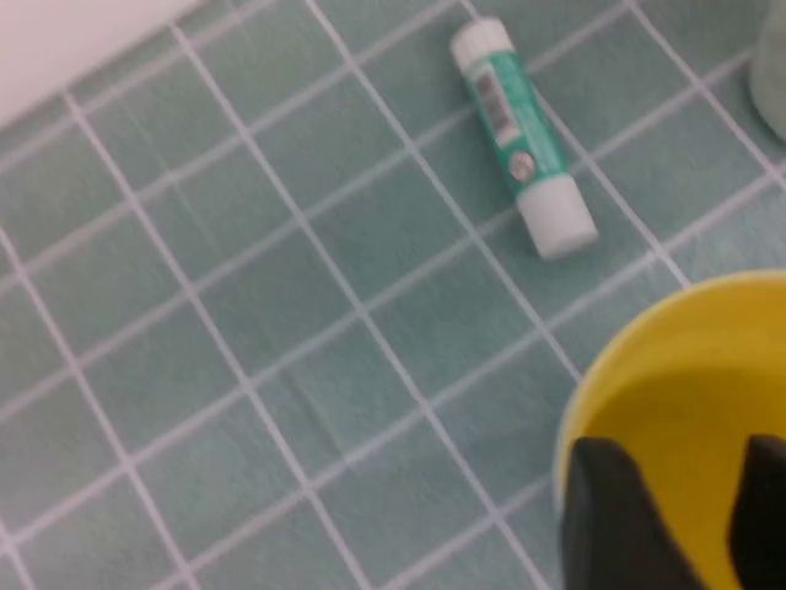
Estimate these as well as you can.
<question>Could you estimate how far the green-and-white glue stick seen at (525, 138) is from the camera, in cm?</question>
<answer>27.0 cm or so.</answer>
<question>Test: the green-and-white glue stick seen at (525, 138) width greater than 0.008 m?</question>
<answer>yes</answer>
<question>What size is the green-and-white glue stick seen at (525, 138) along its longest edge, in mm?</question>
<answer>It measures roughly 95 mm.</answer>
